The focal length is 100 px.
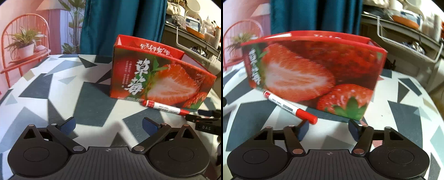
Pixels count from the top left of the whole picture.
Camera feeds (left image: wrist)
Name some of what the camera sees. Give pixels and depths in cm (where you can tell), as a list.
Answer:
- red open-top box [159,77]: 20.3 cm
- red cap [150,104]: 23.4 cm
- red wire chair [26,45]
- patterned table [55,86]: 27.1 cm
- teal curtain [117,21]: 37.2 cm

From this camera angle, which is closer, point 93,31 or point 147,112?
point 147,112

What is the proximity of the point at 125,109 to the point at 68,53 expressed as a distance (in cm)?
88.6

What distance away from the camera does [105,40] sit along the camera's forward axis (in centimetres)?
45.6

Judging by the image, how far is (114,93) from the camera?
0.25 m

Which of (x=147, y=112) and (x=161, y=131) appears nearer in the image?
(x=161, y=131)

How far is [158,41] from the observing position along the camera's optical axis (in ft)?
1.67

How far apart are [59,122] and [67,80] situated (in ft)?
0.50

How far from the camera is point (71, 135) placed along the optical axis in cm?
16.7

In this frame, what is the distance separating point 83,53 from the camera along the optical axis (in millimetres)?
507

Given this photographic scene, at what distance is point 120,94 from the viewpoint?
246 mm

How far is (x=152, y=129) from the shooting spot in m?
0.11

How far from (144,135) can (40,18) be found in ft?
2.96

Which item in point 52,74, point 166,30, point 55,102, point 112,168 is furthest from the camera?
point 166,30

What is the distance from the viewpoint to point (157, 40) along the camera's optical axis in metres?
0.50

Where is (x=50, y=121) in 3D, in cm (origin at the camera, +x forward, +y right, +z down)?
(18.1, -11.8, 5.6)

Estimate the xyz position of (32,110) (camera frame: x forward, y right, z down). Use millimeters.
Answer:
(191, -178, 40)

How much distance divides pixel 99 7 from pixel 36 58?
60.7cm
